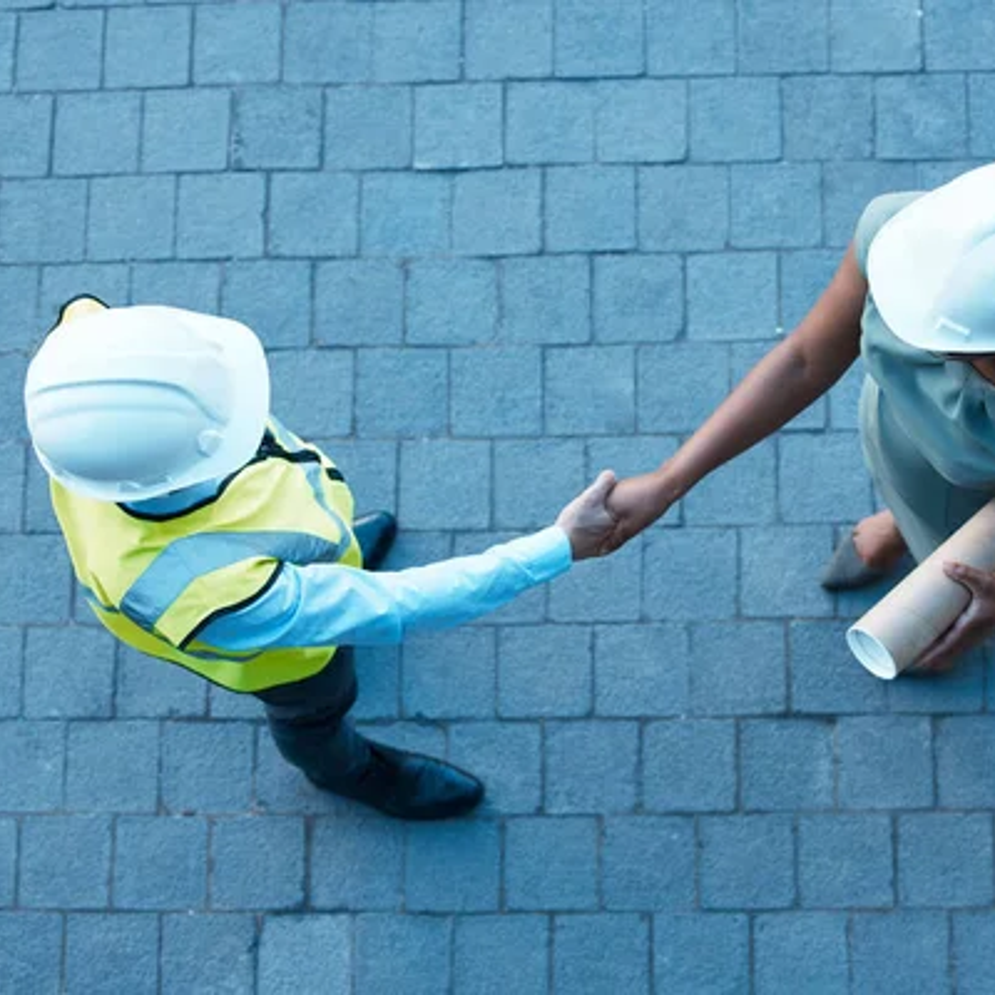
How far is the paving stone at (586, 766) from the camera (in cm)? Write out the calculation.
Edge pixels: (545, 762), (638, 762)
True span ≈ 27.0 cm
Apparent span = 638 - 545 = 93 px
Focal length ≈ 1460 px
Distance from the camera = focal length · true span / apparent span = 1460 · 27.0 / 93 = 423.9 cm
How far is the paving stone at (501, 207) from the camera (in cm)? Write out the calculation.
Edge pixels: (451, 212), (539, 212)
True span ≈ 28.0 cm
Apparent span = 539 - 451 = 88 px
Distance from the camera = focal length · true span / apparent span = 1460 · 28.0 / 88 = 464.5 cm
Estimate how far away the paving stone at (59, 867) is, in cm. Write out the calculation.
Edge pixels: (19, 862), (109, 862)
True span ≈ 26.2 cm
Apparent span = 109 - 19 = 90 px
Distance from the camera = focal length · true span / apparent span = 1460 · 26.2 / 90 = 425.0 cm
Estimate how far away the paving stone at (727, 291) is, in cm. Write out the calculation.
Edge pixels: (686, 296), (778, 296)
True span ≈ 28.5 cm
Apparent span = 778 - 686 = 92 px
Distance from the camera = focal length · true span / apparent span = 1460 · 28.5 / 92 = 452.3 cm
